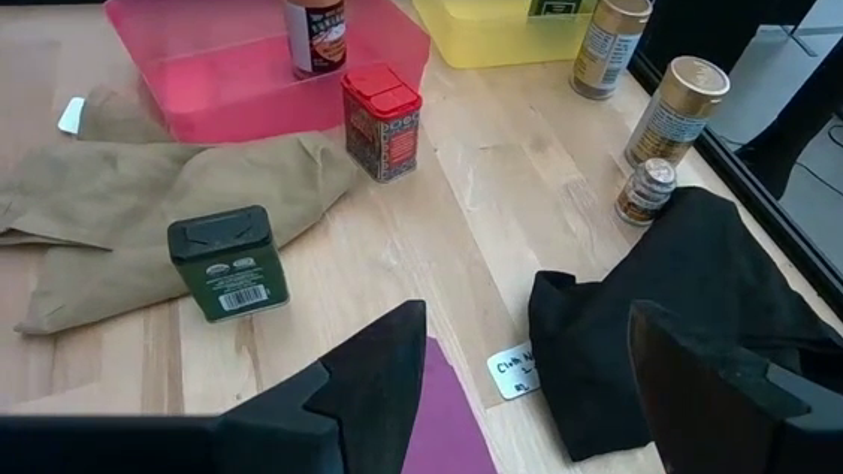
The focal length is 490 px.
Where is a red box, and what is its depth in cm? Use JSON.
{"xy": [380, 120], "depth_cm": 39.5}
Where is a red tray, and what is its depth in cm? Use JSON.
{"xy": [150, 30], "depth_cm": 47.7}
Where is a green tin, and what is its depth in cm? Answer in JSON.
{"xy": [226, 262], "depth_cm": 30.3}
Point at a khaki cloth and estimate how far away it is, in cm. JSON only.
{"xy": [90, 247], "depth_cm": 35.4}
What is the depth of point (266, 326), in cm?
35.3
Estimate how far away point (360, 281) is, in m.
0.388
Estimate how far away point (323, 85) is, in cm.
44.5
